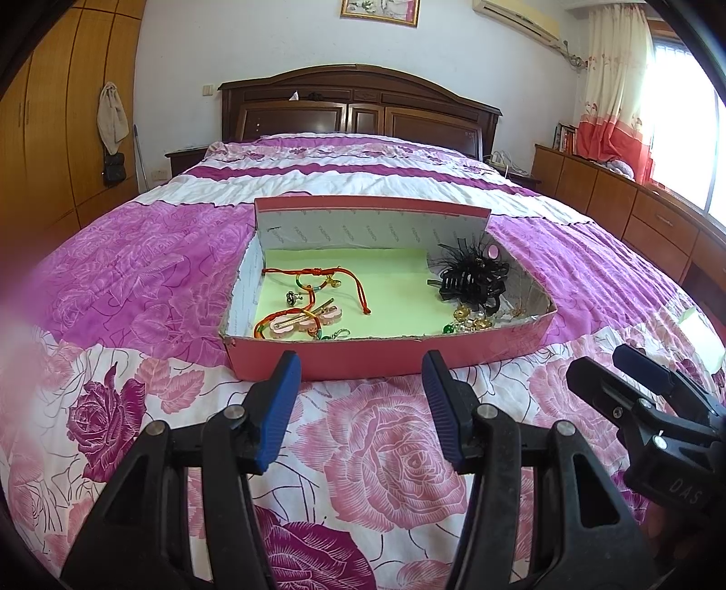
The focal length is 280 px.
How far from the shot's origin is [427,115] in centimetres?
161.0

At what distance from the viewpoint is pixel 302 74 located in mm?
1434

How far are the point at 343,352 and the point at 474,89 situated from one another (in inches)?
88.59

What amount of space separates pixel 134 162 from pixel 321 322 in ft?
8.019

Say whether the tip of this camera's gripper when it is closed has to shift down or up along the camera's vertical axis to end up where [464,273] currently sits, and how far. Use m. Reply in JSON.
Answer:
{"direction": "up", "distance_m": 0.051}

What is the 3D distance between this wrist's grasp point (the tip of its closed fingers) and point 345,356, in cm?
4.6

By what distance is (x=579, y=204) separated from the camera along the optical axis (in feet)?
4.667

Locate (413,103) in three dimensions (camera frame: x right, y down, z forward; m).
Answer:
(0.383, -1.292, 1.604)

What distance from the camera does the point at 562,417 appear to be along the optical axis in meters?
0.161

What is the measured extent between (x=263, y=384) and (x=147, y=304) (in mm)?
228

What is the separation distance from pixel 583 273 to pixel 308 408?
1.597 ft

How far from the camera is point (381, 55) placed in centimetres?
141.1

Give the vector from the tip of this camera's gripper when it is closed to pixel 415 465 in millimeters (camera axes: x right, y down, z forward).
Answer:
(35, 71, 11)

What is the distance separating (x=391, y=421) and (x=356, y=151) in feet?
4.072

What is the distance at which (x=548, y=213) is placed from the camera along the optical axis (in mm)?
719

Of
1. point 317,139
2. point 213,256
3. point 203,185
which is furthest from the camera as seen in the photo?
point 317,139

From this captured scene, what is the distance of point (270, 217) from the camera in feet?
0.899

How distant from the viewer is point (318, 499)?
0.120 metres

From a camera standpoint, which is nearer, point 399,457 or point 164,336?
point 399,457

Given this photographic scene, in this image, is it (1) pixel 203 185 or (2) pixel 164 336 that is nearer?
(2) pixel 164 336

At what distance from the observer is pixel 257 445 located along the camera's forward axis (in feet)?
0.213

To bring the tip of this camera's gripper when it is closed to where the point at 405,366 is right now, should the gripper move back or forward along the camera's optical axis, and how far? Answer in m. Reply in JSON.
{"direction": "forward", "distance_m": 0.063}

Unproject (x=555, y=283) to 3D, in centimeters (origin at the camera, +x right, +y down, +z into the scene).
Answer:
(27.4, -0.8, 31.7)

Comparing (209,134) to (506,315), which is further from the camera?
(209,134)

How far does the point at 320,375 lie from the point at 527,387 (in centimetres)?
16.9

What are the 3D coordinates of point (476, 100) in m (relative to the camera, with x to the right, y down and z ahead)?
(0.892, -1.423, 1.607)

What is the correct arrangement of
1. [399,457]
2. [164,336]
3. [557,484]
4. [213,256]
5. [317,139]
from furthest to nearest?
[317,139] → [213,256] → [164,336] → [399,457] → [557,484]
